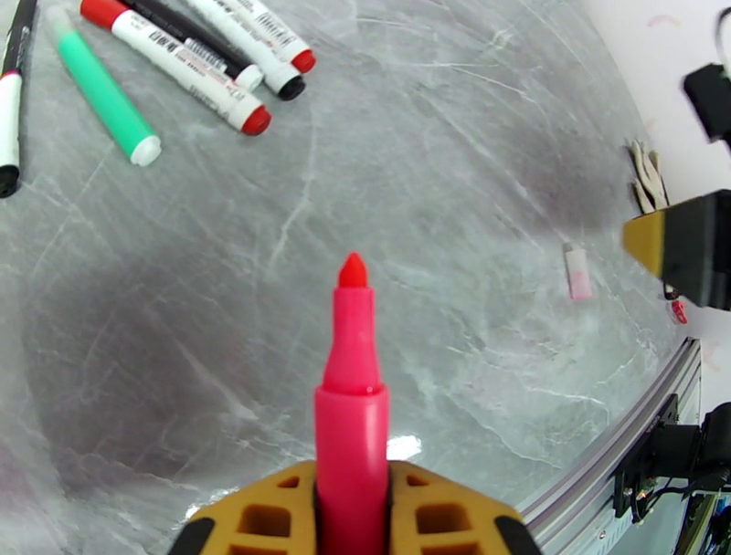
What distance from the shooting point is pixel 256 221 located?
160mm

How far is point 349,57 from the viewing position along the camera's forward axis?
0.19 metres

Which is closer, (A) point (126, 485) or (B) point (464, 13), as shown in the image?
(A) point (126, 485)

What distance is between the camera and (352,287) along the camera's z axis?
71 millimetres

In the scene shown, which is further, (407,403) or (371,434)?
(407,403)

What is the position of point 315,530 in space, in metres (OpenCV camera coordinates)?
(-0.008, 0.047, 0.062)

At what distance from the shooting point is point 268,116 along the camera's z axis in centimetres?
15.3

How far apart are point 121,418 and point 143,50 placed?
166 millimetres

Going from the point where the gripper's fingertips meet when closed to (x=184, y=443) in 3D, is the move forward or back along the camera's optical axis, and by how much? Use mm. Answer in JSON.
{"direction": "forward", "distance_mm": 44}

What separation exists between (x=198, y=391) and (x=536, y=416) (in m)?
0.20

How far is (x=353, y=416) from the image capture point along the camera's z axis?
67 mm

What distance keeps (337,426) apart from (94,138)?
0.524 feet

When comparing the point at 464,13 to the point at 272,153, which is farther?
the point at 464,13

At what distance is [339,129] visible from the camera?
0.600 ft

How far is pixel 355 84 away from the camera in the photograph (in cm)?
19.2

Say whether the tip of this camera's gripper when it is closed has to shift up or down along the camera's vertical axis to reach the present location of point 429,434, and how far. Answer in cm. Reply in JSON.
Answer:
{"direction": "down", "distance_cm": 2.6}

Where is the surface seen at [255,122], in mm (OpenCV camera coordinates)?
(-44, -71, 151)

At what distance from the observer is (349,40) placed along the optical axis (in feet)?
0.64

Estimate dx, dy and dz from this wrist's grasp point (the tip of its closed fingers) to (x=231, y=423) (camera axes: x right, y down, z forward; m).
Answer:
(-0.054, 0.007, 0.053)

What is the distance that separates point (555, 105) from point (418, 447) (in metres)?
0.31

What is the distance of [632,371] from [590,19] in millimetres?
607

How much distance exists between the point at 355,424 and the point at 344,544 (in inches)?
1.09

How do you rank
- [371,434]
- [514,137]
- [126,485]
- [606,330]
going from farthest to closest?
[606,330]
[514,137]
[126,485]
[371,434]

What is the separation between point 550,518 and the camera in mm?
220

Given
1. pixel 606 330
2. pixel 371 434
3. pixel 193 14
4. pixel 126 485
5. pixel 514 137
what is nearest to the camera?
pixel 371 434

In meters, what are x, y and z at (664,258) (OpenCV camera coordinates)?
(0.165, -0.015, 0.152)

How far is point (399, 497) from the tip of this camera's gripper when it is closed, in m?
0.02
